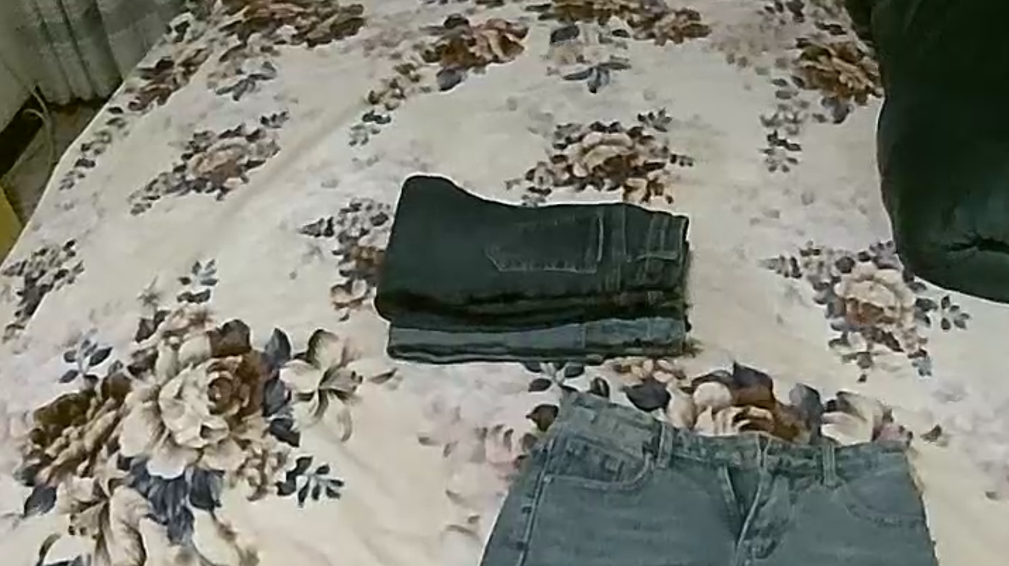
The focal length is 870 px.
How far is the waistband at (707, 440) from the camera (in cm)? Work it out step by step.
Physical span ≈ 36.1 cm
Endpoints: (556, 417), (888, 468)
Span in the image = √((888 - 556)² + (468 - 417)²) = 336 px
Distance = focal length · physical span / span in the image = 870 · 36.1 / 336 = 93.5 cm
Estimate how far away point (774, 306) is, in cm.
102.5
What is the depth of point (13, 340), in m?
1.020
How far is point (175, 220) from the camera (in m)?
1.134
